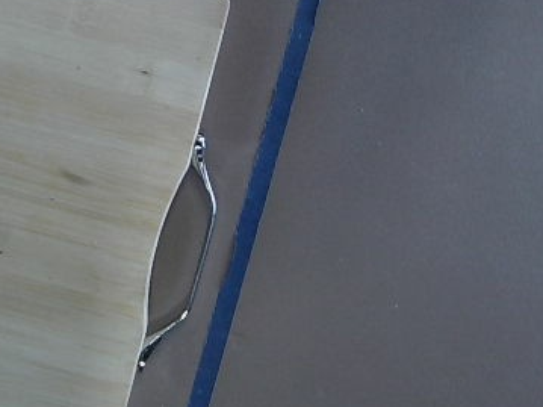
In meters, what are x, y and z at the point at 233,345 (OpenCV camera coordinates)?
(-0.019, 0.069, 0.349)

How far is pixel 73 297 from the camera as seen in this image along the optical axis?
1.074ft

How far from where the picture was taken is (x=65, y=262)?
0.325 meters

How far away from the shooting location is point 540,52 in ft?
1.119

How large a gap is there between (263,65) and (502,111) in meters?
0.115

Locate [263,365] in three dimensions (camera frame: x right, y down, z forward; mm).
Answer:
(-4, 79, 352)

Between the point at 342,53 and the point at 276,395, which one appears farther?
the point at 276,395

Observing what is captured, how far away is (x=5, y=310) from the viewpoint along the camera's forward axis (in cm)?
32.5

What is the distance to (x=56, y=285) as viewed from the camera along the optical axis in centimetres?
32.6

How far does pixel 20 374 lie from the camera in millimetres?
331

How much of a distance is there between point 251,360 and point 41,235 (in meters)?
0.119

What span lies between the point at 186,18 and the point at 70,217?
10.7 centimetres

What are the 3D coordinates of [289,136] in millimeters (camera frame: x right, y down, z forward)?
(9, -32, 337)

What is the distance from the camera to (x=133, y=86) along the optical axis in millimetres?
316

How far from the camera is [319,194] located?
34.2 centimetres

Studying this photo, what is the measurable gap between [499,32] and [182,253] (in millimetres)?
184

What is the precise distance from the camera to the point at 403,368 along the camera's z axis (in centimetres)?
35.8

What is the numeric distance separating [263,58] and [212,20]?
0.102 ft

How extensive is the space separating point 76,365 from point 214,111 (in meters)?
0.138

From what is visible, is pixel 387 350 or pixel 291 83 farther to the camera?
pixel 387 350
